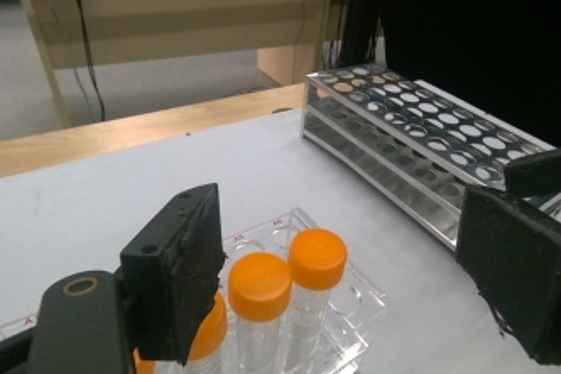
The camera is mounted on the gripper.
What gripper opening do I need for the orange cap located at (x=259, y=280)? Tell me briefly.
About 1.9cm, judging by the image.
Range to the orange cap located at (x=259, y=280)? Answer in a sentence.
That's 11.7cm.
